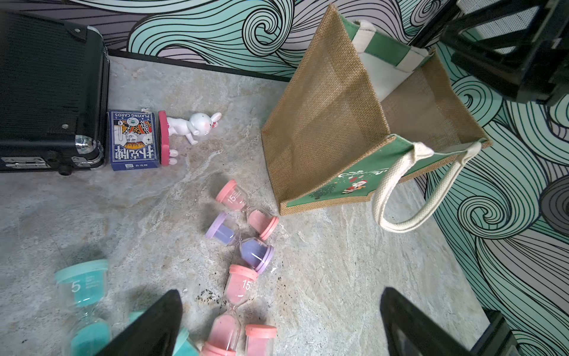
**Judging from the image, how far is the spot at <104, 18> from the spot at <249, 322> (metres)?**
My estimate is 0.53 m.

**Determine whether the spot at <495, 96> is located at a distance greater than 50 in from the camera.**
No.

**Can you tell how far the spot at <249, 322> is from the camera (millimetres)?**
That's 290 mm.

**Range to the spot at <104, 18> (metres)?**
I'd estimate 0.35 m.

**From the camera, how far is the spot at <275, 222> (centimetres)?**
32 cm from the camera.

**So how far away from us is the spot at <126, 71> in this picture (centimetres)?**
I'd say 36 cm.

